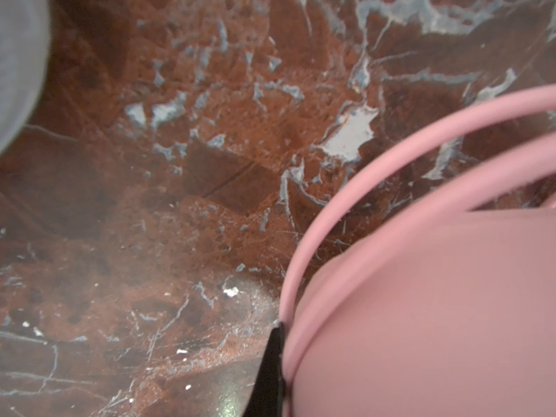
What's the depth to the surface at (75,170)?
A) 2.4 cm B) 1.3 cm C) 4.4 cm D) 8.2 cm
D) 8.2 cm
how far between the surface at (342,115) and the surface at (162,314)
A) 21.3 cm B) 10.9 cm
B) 10.9 cm
camera distance: the surface at (296,124) less than the surface at (162,314)?
A) No B) Yes
B) Yes
Please give distance of the surface at (75,170) from the surface at (177,220).
A) 0.8 cm B) 3.5 cm C) 1.7 cm
B) 3.5 cm
What is the depth value of the surface at (11,150)?
A) 11.7 cm B) 3.5 cm C) 5.3 cm D) 7.8 cm
D) 7.8 cm
Find the depth of the surface at (484,72).
A) 7.8 cm B) 4.1 cm C) 15.1 cm
A) 7.8 cm
Is the surface at (177,220) less than 5.4 cm away from where the picture was taken?
A) Yes B) No
B) No
